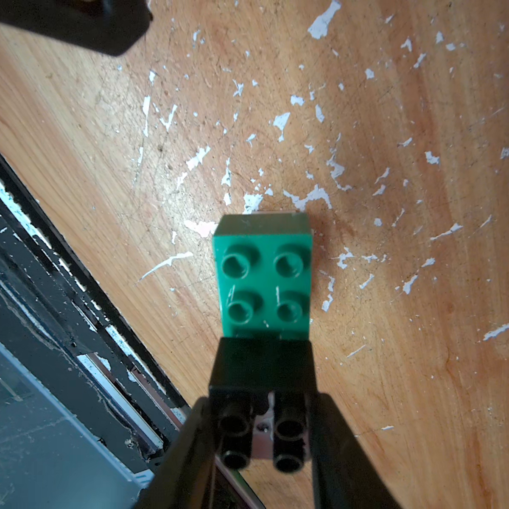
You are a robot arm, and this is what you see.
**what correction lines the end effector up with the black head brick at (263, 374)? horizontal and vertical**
0.1 centimeters to the left, then 1.8 centimeters up.

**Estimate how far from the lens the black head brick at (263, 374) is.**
Approximately 8.6 centimeters.

